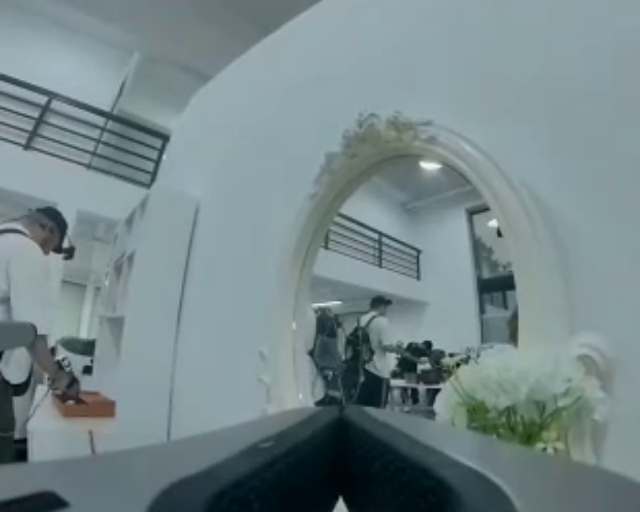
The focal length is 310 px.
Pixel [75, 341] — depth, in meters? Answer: around 2.277 m
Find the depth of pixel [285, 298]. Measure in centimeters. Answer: around 67.7 cm
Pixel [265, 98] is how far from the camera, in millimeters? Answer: around 1266 mm
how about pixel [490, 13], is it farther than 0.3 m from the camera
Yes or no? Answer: yes
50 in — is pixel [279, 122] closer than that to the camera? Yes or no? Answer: yes
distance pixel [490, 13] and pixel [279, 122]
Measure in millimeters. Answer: around 762 mm
